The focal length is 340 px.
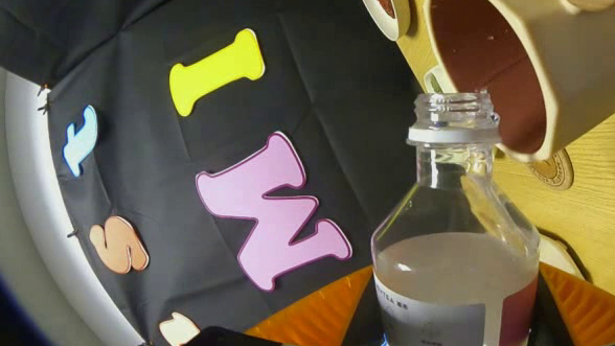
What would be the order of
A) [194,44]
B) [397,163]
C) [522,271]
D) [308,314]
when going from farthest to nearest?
[194,44] → [397,163] → [308,314] → [522,271]

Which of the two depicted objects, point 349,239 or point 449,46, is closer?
point 449,46

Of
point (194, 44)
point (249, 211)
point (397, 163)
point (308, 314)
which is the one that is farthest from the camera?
point (194, 44)

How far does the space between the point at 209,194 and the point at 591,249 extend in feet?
2.647

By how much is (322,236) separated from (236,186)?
24.7 centimetres

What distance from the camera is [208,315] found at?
87.3 cm

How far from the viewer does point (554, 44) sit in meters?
0.075

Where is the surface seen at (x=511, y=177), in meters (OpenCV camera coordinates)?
(0.286, 0.013, 0.424)

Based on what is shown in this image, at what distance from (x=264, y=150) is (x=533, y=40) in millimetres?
762

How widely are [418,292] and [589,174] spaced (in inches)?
10.82

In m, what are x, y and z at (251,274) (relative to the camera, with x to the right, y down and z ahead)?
(-0.160, 0.280, 0.818)

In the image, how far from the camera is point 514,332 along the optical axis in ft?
0.292

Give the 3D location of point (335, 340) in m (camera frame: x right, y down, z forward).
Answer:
(0.002, 0.059, 0.096)

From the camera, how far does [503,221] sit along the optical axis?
0.092m

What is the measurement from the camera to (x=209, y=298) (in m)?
0.866

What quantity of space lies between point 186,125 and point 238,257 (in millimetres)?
400

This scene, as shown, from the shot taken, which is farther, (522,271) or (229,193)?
(229,193)

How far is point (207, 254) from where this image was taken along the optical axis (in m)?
0.860

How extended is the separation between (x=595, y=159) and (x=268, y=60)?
2.558 ft

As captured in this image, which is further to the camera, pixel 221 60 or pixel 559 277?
pixel 221 60

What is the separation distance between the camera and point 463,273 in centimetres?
8.7

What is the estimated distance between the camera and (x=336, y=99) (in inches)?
30.50

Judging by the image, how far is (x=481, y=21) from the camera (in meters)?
0.134
